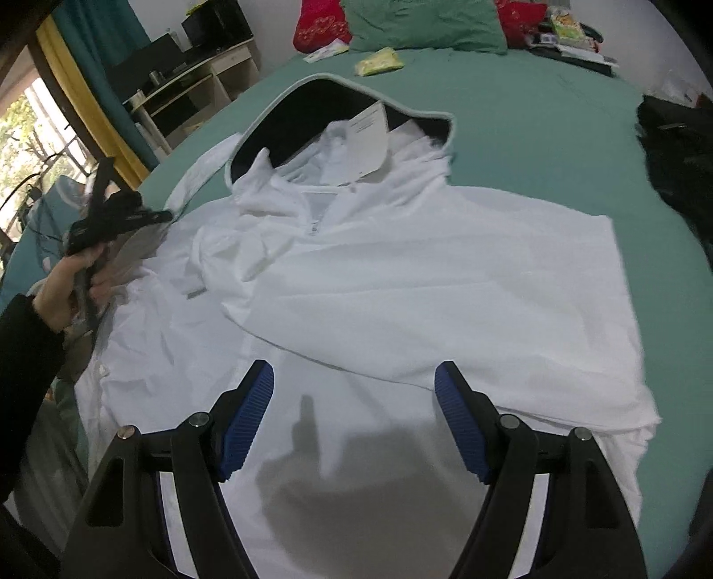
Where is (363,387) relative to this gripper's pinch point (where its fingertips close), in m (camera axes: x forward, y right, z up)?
(0.028, 0.004, -0.018)

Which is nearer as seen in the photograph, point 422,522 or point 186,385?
point 422,522

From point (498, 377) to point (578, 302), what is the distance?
0.253 ft

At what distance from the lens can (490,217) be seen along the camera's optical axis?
0.184 metres

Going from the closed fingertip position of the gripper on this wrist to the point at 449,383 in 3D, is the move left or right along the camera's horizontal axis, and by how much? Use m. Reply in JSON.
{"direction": "right", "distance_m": 0.035}

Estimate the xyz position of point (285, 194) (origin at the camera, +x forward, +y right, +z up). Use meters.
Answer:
(0.254, -0.068, 0.099)

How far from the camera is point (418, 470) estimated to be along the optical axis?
4.95 inches

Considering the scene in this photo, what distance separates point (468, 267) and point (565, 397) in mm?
104

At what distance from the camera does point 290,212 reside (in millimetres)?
245

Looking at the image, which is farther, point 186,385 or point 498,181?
point 498,181

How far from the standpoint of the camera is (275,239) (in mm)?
231

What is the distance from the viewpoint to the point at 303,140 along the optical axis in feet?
0.972

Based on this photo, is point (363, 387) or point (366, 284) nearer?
point (363, 387)

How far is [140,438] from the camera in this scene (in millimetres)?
60

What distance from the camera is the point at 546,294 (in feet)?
0.475

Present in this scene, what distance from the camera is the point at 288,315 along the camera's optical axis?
18.4 cm

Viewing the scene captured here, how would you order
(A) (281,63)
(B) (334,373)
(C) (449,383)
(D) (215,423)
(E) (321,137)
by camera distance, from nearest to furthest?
(D) (215,423), (C) (449,383), (B) (334,373), (E) (321,137), (A) (281,63)

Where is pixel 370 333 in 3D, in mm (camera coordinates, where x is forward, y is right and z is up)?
(165, 9, -23)

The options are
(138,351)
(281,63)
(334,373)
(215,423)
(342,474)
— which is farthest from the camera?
(281,63)

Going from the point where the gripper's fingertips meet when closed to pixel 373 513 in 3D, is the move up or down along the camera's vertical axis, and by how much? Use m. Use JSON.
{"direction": "down", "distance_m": 0.085}

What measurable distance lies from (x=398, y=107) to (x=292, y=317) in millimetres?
221

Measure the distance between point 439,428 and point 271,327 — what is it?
0.413ft

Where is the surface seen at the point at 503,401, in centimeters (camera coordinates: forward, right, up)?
(12.4, 8.0, -5.7)

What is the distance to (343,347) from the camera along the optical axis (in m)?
0.164

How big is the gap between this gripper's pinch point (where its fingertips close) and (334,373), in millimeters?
41

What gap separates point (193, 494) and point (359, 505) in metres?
0.114

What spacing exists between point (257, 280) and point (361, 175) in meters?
0.135
